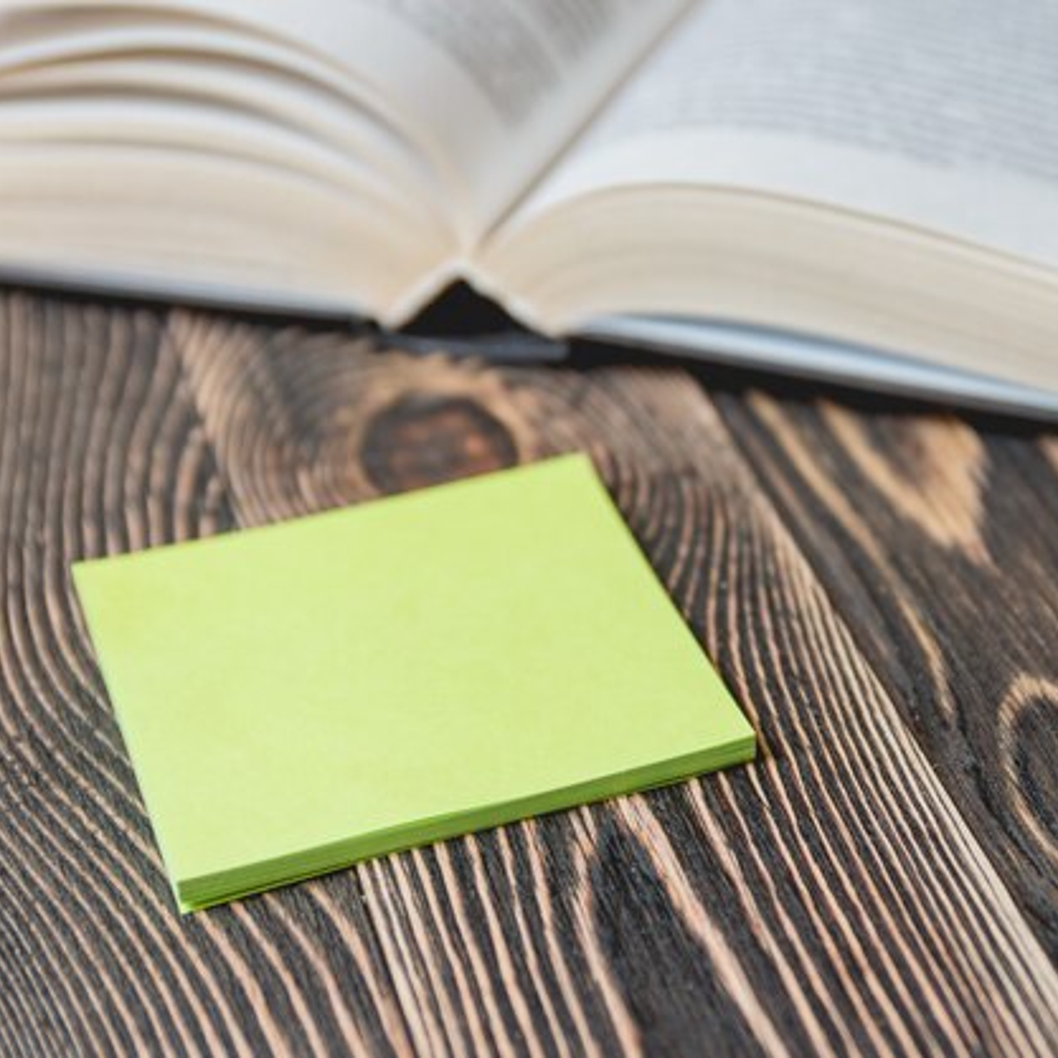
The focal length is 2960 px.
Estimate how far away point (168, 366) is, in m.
0.46
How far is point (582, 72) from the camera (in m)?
0.48
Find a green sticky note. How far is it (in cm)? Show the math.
Pixel: (399, 676)
Endpoints: (120, 716), (693, 640)
Size in the image = √((693 - 120)² + (716 - 640)²) = 578 px
Real size ≈ 7.4 cm
Depth = focal length × real size / size in the image = 2960 × 7.4 / 578 = 37.9 cm
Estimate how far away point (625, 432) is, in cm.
43.8
